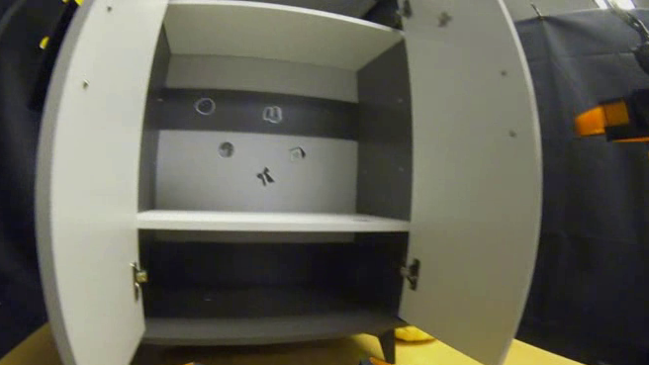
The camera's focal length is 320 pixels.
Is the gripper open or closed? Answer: The gripper can't be seen clearly enough to tell whether it's open or closed.
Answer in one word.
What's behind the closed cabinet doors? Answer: Open
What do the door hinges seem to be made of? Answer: The hinges seem to be made of metal.
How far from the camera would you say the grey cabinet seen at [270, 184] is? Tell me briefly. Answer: 75.1 cm or so.
